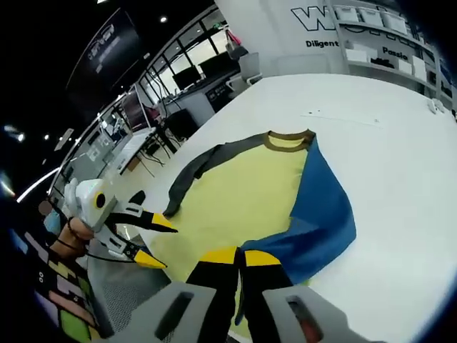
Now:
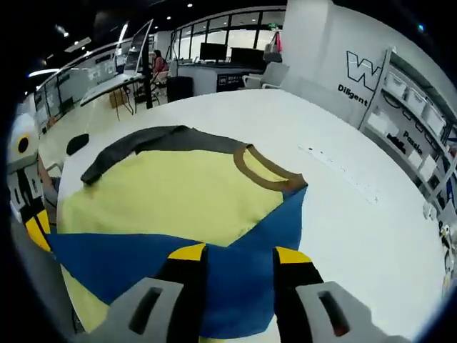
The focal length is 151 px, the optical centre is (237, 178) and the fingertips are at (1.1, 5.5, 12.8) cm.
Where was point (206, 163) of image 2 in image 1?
[250, 159]
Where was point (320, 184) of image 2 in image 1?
[329, 132]
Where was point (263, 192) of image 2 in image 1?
[295, 155]
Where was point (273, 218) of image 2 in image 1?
[307, 164]
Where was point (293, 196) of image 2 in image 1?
[311, 145]
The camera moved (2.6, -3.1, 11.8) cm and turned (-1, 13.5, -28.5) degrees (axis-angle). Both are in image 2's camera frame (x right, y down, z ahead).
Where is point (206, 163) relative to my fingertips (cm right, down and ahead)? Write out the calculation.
Same point in image 1: (250, 159)
Lens distortion: too large to triangulate
Depth: about 26.0 cm
Right of the camera: about -5.5 cm
Down from the camera: about -2.5 cm
Offset = (right, down, depth) - fingertips = (-5.5, -2.5, 26.0) - (1.1, 5.5, 12.8) = (-6.6, -8.0, 13.2) cm
Between the fingers? no
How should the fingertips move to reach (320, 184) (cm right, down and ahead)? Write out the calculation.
Same point in image 1: (329, 132)
Lens distortion: too large to triangulate
Depth: about 26.6 cm
Right of the camera: about 16.4 cm
Down from the camera: about 1.1 cm
Offset = (right, down, depth) - fingertips = (16.4, 1.1, 26.6) - (1.1, 5.5, 12.8) = (15.3, -4.4, 13.8) cm
Between the fingers? no
